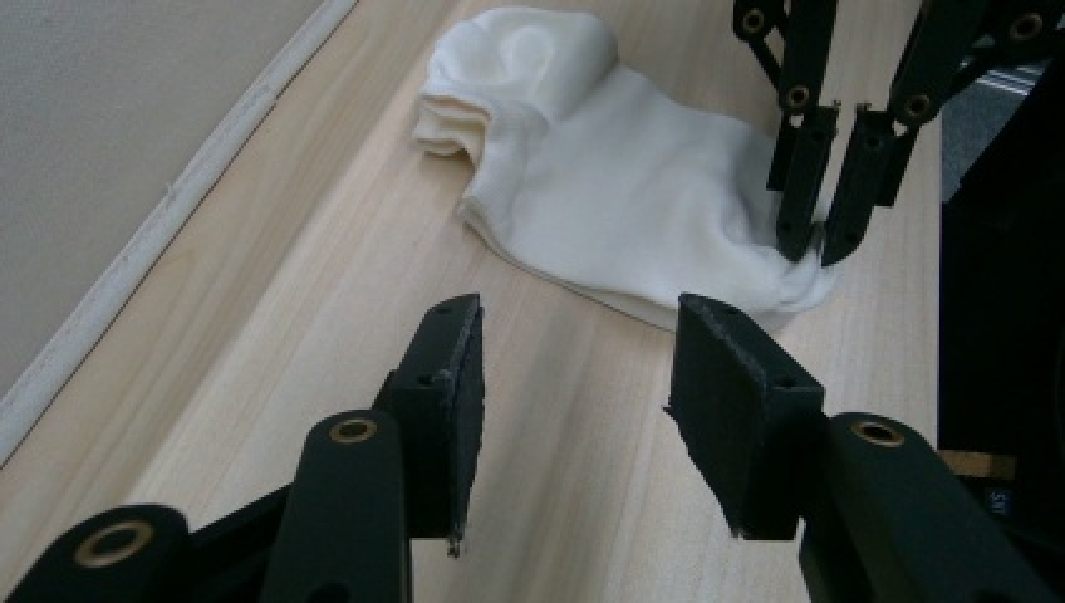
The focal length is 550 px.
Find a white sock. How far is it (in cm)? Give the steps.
Location: (604, 189)
Edge pixels: (433, 55), (797, 310)
Apparent size = sqrt((797 - 433)^2 + (310 - 55)^2) = 444 px
Actual size ≈ 14.8 cm
Depth = focal length * actual size / apparent size = 550 * 14.8 / 444 = 18.3 cm
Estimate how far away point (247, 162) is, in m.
0.190
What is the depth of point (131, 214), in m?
0.163
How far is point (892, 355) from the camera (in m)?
0.172
